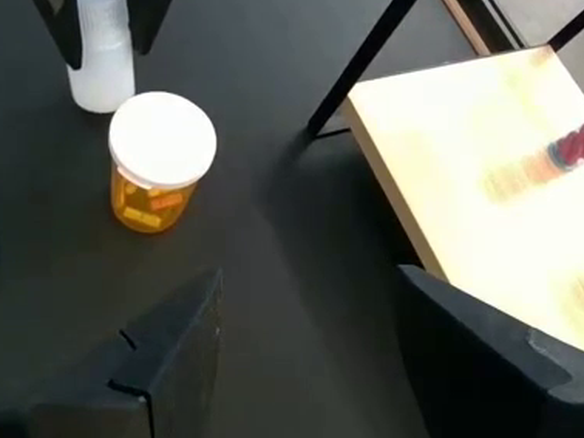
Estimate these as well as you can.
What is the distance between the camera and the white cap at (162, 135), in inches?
8.4 in
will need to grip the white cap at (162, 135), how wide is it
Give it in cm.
4.4 cm
